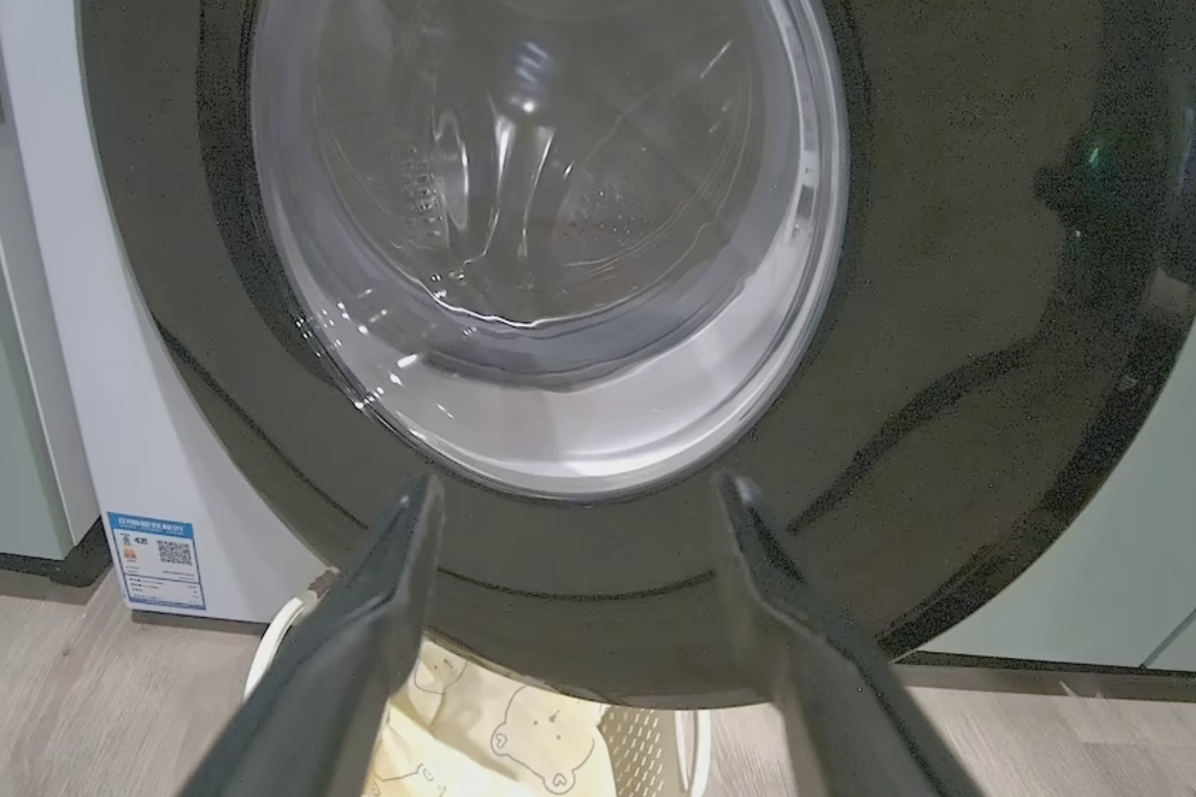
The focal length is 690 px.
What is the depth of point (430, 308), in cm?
48.5
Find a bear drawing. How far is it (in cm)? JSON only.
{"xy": [545, 732], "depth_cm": 50.6}
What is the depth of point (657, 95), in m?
0.41
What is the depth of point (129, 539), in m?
0.57
